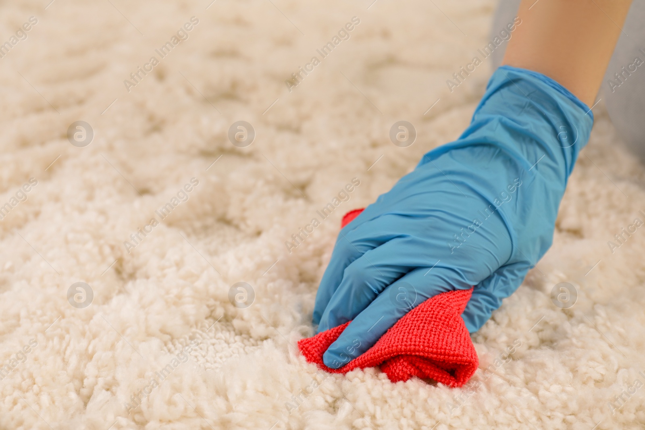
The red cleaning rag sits 30.9 centimetres from the camera.
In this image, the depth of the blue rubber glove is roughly 35.3 centimetres.
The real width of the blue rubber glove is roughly 8.8 centimetres.
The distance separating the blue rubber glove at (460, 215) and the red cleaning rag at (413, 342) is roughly 8.3 centimetres.
